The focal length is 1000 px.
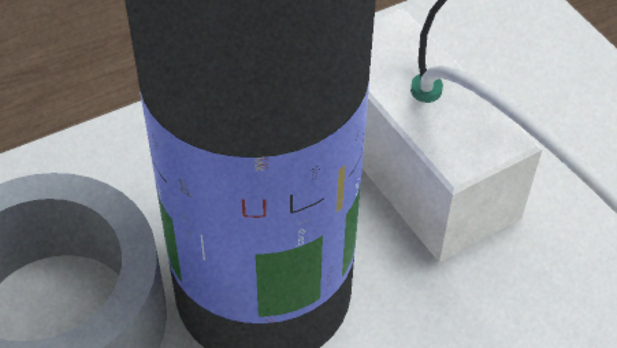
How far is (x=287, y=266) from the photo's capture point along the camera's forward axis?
0.413m

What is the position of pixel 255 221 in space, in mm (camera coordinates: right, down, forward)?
(-20, 18, 385)

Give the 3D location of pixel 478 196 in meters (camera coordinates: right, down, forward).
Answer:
(0.081, 0.011, 0.483)

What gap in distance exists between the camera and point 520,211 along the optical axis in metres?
0.522

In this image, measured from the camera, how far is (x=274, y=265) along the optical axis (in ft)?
1.345

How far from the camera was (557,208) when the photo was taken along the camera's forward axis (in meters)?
0.536

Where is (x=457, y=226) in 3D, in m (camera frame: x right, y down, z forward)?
(0.073, 0.026, 0.494)

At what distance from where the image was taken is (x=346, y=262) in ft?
1.474

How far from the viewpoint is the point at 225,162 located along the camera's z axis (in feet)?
1.176

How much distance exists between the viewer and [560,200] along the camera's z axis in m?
0.539

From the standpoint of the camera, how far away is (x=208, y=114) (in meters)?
0.340

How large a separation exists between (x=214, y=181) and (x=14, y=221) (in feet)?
0.512

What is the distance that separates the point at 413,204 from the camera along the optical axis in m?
0.509
